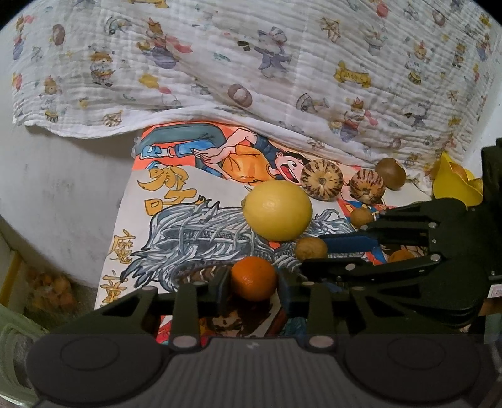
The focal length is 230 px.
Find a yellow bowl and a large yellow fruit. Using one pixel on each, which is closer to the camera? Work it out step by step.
Yellow bowl: pixel (448, 185), depth ≈ 35.5 cm
Large yellow fruit: pixel (278, 207), depth ≈ 19.2 cm
Comparison: 19.2 < 35.5
Closer to the camera: large yellow fruit
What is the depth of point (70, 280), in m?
0.631
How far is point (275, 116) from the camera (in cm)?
31.3
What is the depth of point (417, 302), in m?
0.098
